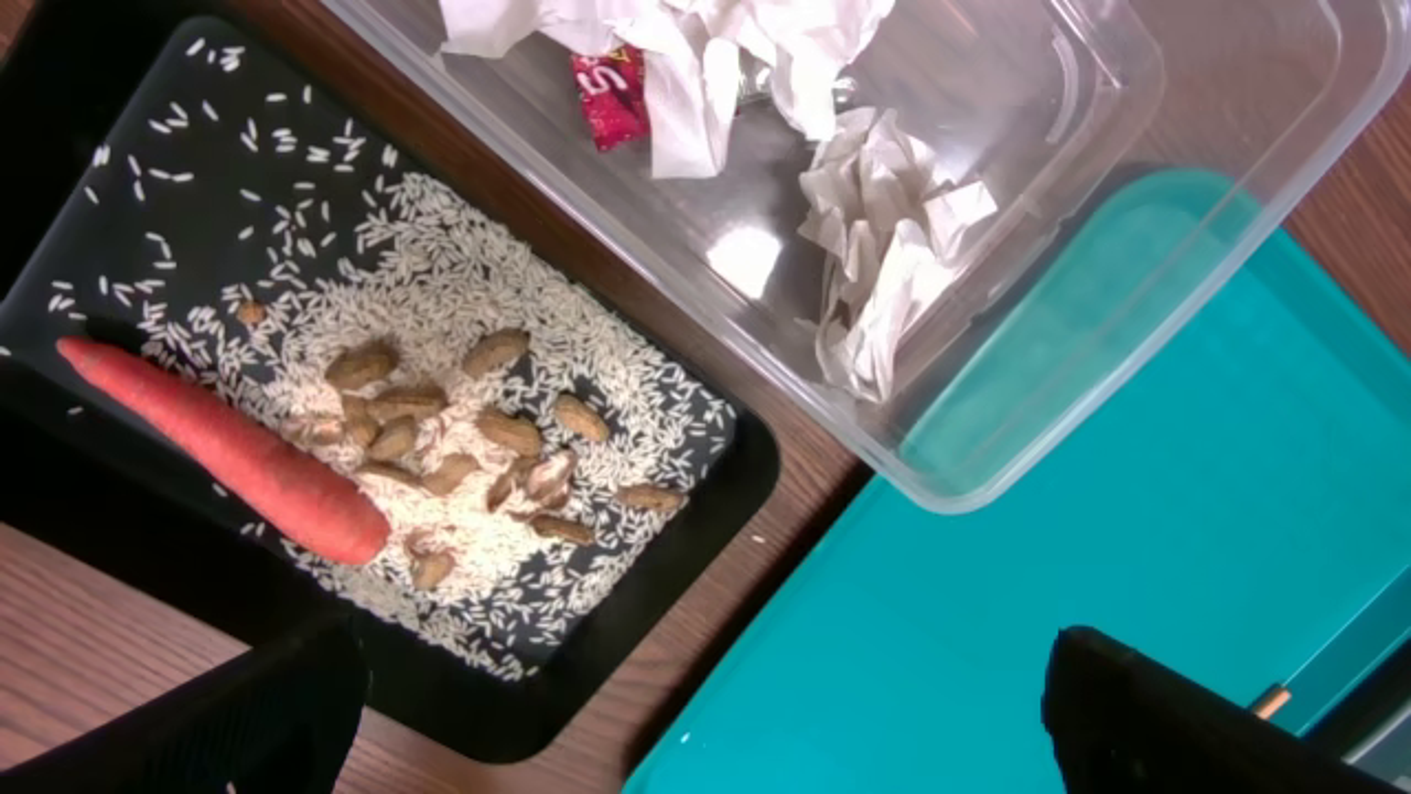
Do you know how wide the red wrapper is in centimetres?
2.0 centimeters

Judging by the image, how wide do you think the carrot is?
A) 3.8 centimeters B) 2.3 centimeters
B)

